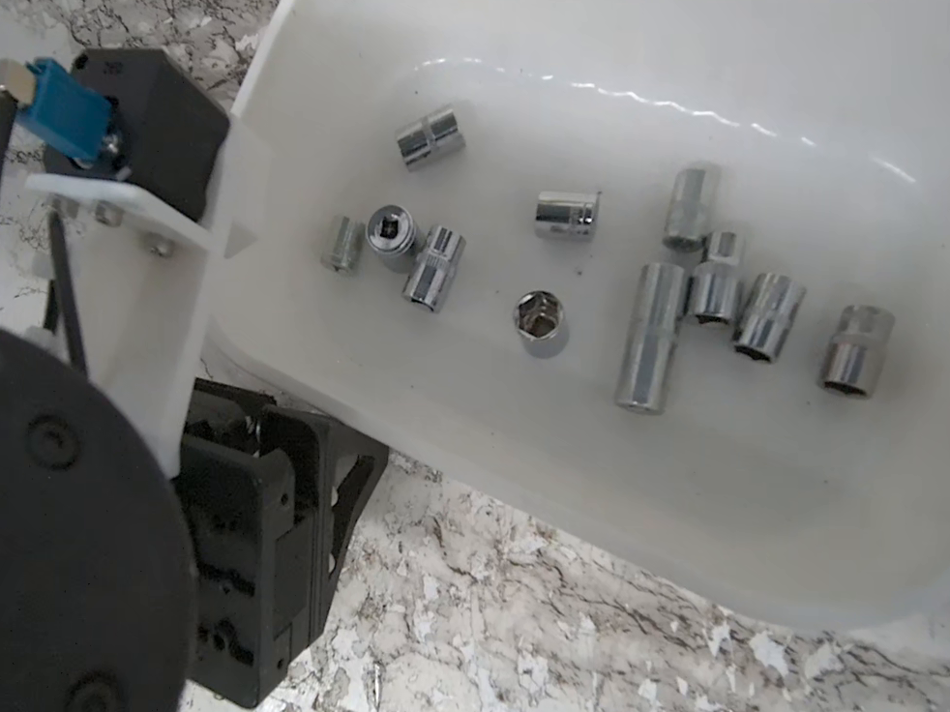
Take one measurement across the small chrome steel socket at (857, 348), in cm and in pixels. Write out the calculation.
Real size: about 2.8 cm
Edges: (844, 395), (869, 305)
Size in the image = sqrt((869 - 844)^2 + (395 - 305)^2) = 93 px
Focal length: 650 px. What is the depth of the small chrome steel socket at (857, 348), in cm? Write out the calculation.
Distance = focal length * real size / size in the image = 650 * 2.8 / 93 = 19.6 cm
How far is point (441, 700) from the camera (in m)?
0.24
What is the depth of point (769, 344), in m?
0.21
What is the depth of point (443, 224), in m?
0.27
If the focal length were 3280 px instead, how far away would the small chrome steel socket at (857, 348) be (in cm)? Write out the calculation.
Distance = focal length * real size / size in the image = 3280 * 2.8 / 93 = 98.8 cm
